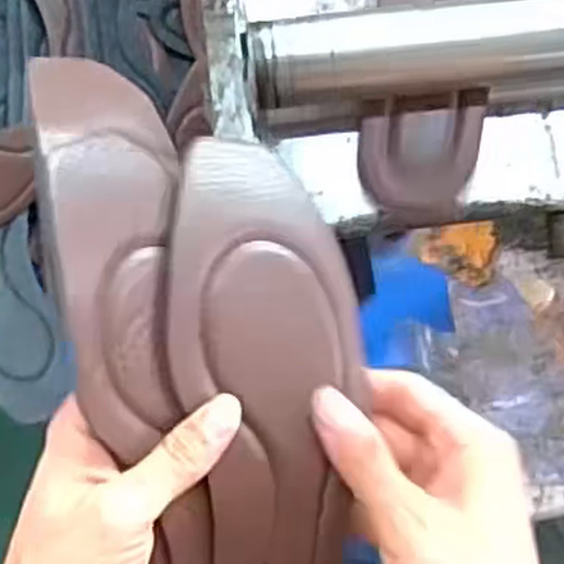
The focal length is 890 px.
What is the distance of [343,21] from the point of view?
367mm

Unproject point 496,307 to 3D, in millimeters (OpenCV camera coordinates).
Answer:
(148, 17, 611)

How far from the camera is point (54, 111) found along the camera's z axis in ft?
1.049

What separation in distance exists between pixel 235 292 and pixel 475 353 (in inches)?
12.55

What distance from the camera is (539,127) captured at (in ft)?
1.347

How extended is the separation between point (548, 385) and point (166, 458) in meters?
0.372

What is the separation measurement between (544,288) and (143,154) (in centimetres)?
37.2

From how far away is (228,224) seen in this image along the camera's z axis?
33.0cm

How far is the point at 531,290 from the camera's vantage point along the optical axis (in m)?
0.611

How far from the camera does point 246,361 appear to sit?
1.089 feet

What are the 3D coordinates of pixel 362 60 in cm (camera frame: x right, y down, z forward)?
(3.4, -9.2, 36.8)

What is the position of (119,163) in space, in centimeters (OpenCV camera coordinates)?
(-5.7, -4.2, 31.6)

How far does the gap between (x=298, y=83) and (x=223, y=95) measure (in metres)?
0.050

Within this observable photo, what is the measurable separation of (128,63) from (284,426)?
0.551 metres

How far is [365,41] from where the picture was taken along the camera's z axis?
365 millimetres

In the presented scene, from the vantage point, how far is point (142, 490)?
298mm

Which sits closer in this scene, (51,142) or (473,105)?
(51,142)

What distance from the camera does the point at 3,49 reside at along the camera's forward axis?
0.794 metres

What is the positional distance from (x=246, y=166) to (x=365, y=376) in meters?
0.094
